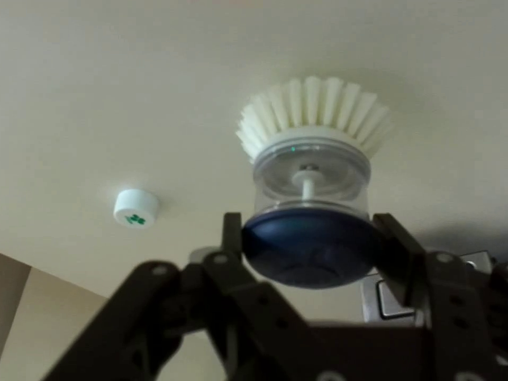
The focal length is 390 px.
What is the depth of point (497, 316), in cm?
11.4
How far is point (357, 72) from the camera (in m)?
0.183
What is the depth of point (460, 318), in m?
0.089
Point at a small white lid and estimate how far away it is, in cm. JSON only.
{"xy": [136, 208], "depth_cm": 27.2}
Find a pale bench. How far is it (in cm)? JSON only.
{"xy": [31, 122], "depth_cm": 22.5}
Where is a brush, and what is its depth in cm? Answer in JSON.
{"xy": [311, 177], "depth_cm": 15.9}
